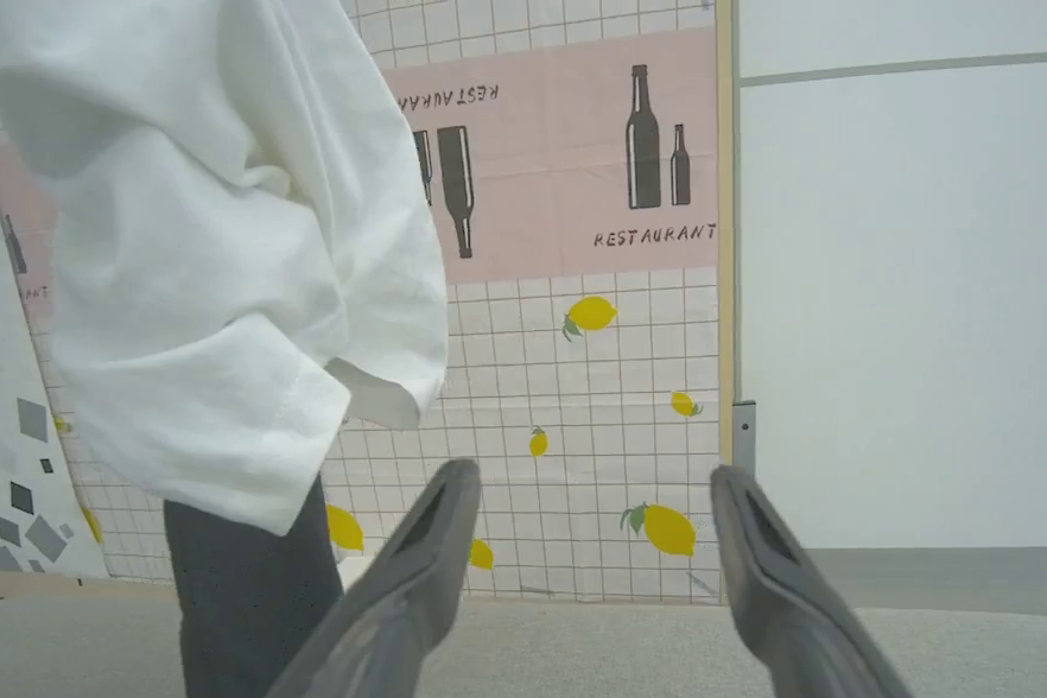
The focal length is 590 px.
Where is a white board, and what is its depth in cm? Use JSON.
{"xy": [1039, 229], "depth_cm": 95.2}
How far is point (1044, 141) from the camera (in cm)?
91.8
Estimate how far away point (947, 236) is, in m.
0.980
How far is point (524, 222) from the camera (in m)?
0.905
